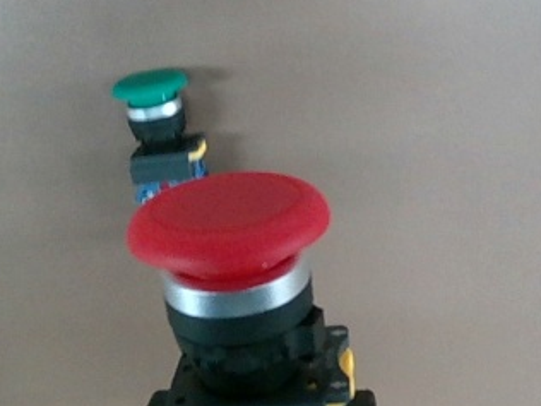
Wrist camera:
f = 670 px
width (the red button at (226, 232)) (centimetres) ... 3.9
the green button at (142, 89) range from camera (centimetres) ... 32.8
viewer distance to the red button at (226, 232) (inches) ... 4.8
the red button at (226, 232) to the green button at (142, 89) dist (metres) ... 0.224
